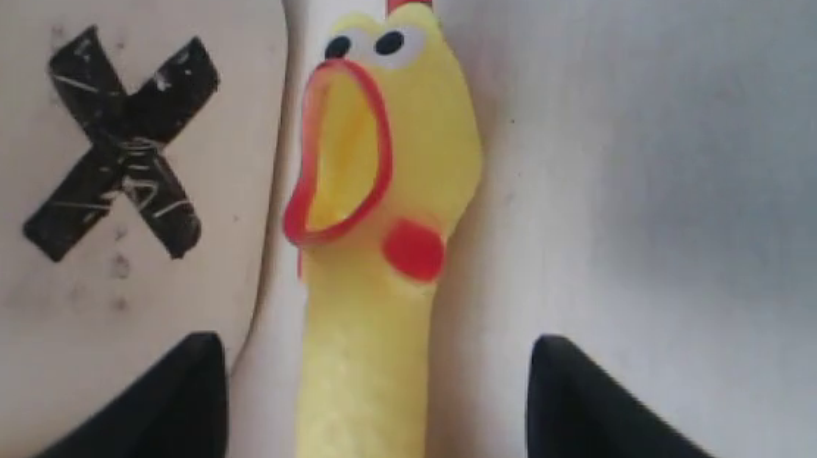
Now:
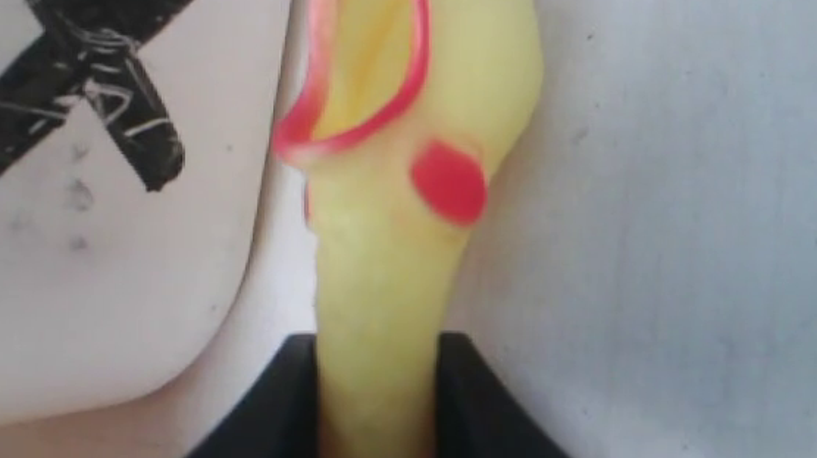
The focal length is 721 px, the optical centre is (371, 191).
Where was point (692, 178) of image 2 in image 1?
[591, 229]
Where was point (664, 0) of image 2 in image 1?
[565, 92]
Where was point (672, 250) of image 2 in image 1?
[579, 286]
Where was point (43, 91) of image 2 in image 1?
[92, 190]
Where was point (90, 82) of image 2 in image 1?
[127, 179]
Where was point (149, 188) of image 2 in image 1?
[173, 256]
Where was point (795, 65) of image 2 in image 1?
[658, 141]
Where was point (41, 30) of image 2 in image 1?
[90, 145]
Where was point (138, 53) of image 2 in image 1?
[163, 152]
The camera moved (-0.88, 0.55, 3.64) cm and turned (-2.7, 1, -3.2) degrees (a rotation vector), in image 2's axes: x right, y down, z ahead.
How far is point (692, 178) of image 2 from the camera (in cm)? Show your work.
In image 1: (591, 229)
Lens distortion: small
Without the rotation = (591, 229) rotated by (2.7, -1, 3.2) degrees = (575, 207)
Disparity in x = 575 - 692 = -117 px
Pixels from centre = 575 - 371 = 204 px
Depth = (focal length * move right - pixels from centre * move ahead) / disparity = (721 * (-0.88) - 204 * 3.64) / (-117) = (-634.48 - 742.56) / (-117) = -1377.04 / (-117) = 11.8 cm
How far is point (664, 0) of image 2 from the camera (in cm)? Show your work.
In image 1: (565, 92)
Lens distortion: small
Without the rotation = (565, 92) rotated by (2.7, -1, 3.2) degrees = (559, 68)
Disparity in x = 559 - 664 = -105 px
Pixels from centre = 559 - 371 = 188 px
Depth = (focal length * move right - pixels from centre * move ahead) / disparity = (721 * (-0.88) - 188 * 3.64) / (-105) = (-634.48 - 684.32) / (-105) = -1318.8 / (-105) = 12.6 cm
